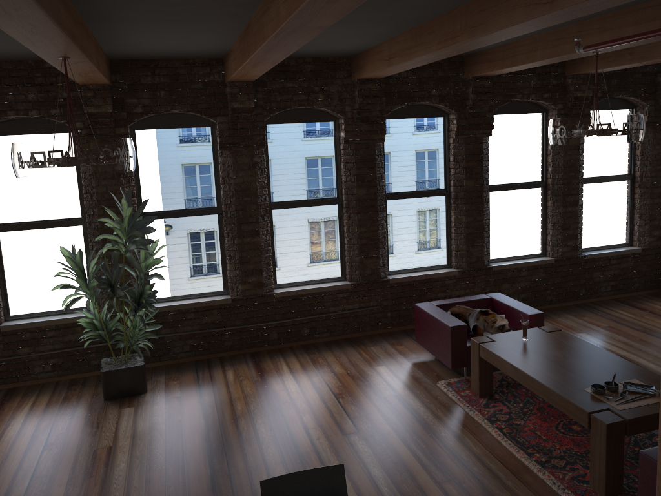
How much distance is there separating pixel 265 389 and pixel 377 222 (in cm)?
246

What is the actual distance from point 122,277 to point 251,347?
1.84 m

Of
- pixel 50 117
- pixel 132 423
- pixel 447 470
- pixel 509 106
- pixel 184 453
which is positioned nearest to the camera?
pixel 447 470

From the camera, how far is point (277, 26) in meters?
3.37

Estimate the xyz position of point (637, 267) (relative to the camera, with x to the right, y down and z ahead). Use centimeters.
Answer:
(443, 67, 825)

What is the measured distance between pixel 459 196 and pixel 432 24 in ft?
10.2

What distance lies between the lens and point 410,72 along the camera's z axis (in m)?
6.87

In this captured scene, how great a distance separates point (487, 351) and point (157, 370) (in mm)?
3610

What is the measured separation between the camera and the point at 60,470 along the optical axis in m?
4.50

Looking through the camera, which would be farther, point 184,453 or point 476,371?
point 476,371

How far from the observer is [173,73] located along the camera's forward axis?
614cm

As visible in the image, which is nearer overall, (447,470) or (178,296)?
(447,470)

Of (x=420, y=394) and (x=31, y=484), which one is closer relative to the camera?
(x=31, y=484)

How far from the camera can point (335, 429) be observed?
194 inches

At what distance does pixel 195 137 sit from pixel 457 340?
362 centimetres

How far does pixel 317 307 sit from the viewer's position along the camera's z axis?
6.97 metres

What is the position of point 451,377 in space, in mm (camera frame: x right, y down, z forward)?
(1236, 1591, 5838)

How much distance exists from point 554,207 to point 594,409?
4326 mm

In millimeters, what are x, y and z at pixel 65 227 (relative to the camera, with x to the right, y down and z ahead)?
(-2889, 59, 6234)

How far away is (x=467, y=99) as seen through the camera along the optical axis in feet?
23.2

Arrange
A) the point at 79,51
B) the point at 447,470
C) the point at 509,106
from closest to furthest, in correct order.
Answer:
the point at 79,51, the point at 447,470, the point at 509,106

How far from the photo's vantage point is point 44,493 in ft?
13.8

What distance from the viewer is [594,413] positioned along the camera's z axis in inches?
154
